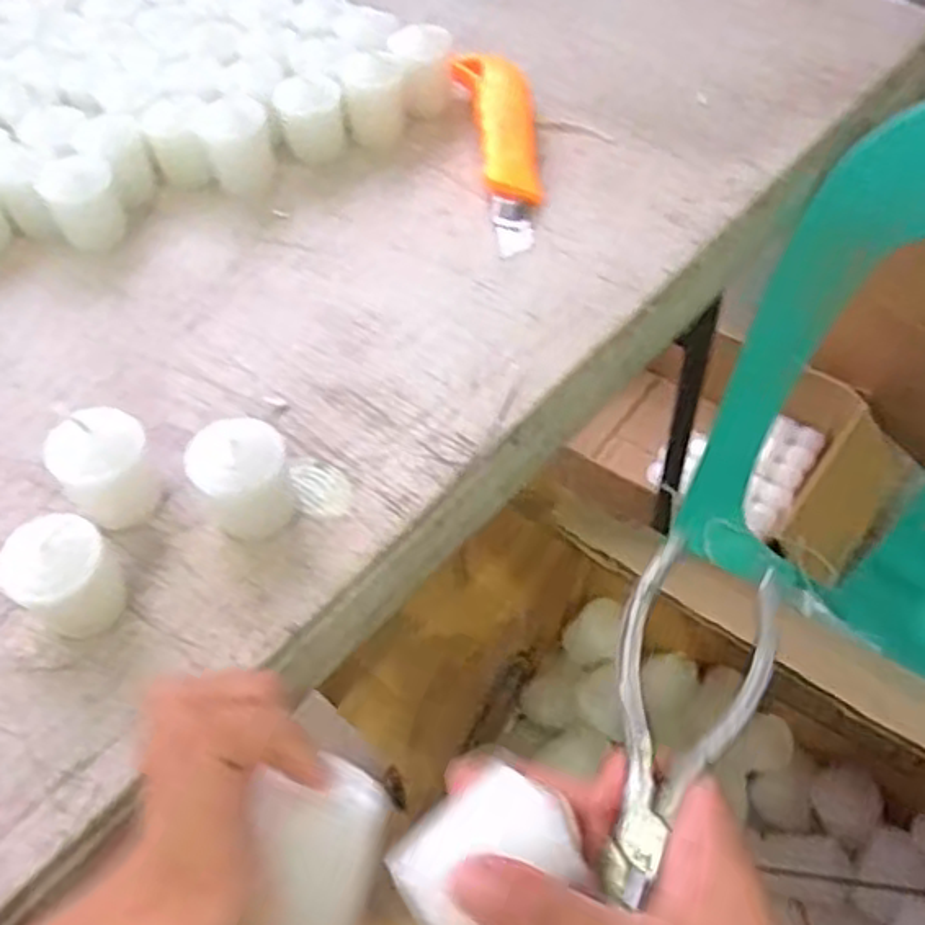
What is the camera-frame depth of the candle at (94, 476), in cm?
38.2
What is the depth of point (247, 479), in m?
0.36
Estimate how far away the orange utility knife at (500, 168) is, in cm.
53.1
